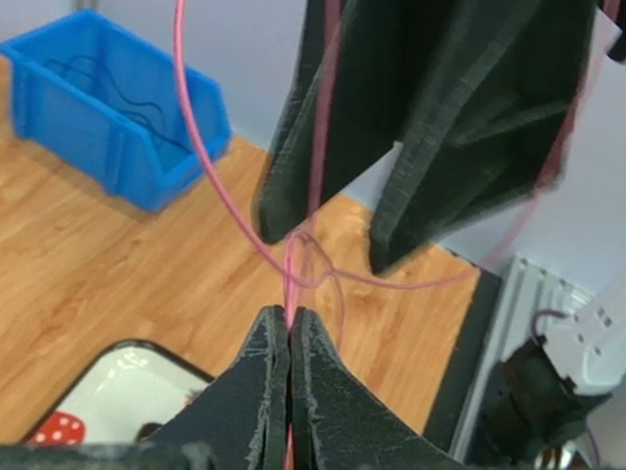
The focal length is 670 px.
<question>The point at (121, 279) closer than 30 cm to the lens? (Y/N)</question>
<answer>N</answer>
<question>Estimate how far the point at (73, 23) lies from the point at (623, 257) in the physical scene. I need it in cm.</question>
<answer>76.3 cm</answer>
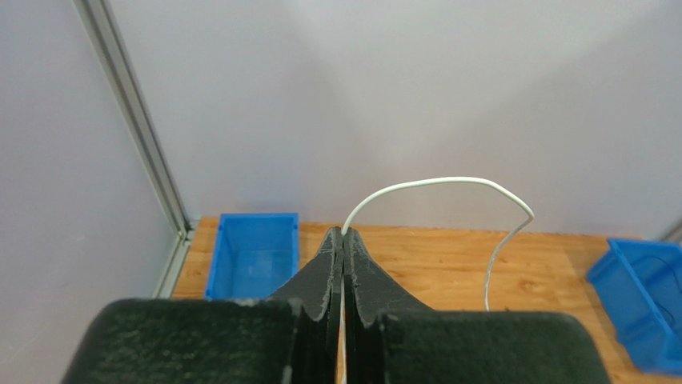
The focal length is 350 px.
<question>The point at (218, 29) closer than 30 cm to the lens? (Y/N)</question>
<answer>N</answer>
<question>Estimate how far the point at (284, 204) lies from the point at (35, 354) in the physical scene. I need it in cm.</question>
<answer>47.2 cm</answer>
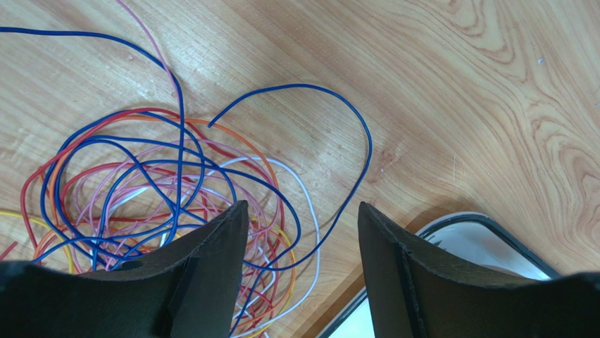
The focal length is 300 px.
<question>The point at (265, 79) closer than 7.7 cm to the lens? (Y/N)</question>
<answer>N</answer>
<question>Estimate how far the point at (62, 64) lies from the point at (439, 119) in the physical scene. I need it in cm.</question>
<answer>21.1 cm</answer>
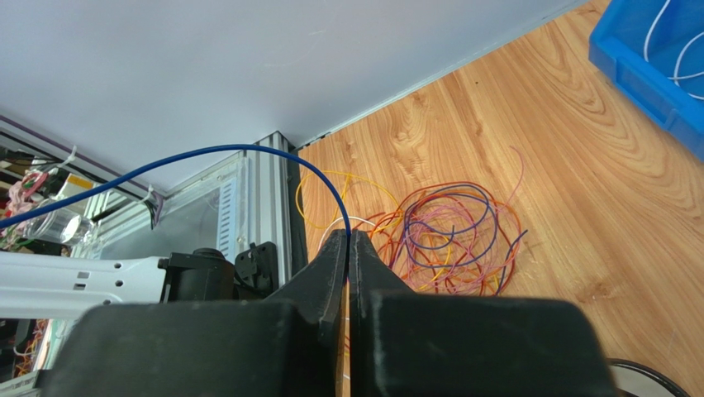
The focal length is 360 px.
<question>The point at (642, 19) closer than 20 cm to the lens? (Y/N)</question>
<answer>N</answer>
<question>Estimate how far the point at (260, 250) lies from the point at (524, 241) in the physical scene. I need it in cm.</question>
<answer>33.8 cm</answer>
